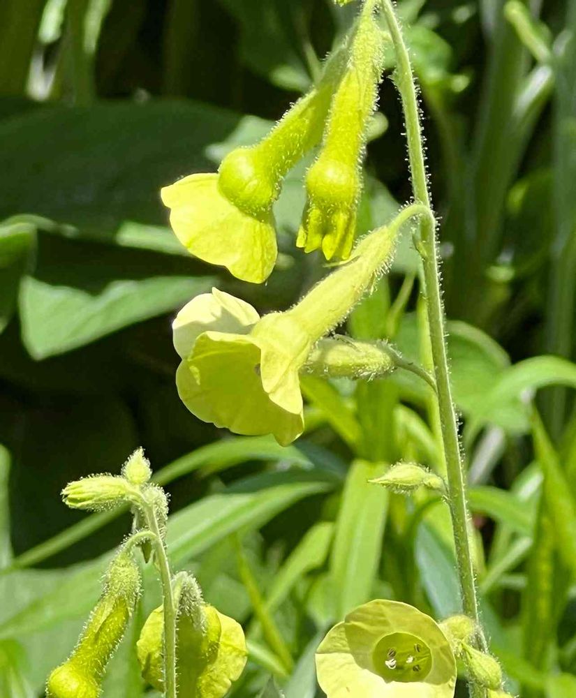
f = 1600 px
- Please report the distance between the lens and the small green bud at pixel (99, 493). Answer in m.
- About 0.178 m from the camera.
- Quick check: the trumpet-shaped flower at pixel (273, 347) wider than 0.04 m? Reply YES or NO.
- NO
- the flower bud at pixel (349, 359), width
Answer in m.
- Looks like 0.005 m.
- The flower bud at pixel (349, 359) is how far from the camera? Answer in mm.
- Depth: 187 mm.
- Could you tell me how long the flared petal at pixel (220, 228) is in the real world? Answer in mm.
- I'd put the flared petal at pixel (220, 228) at 15 mm.
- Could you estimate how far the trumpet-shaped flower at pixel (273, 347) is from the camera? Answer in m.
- Estimated at 0.177 m.
